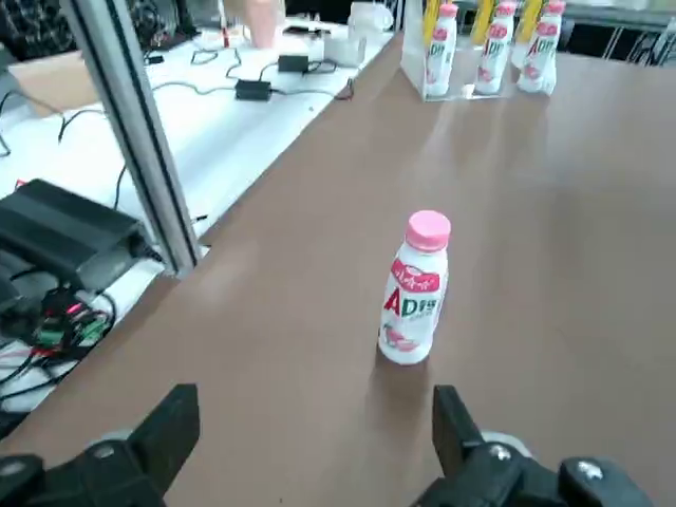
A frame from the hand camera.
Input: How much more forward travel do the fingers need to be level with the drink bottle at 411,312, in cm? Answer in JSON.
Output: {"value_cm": 26.9}
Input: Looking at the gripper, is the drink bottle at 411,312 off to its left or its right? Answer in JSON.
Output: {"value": "right"}
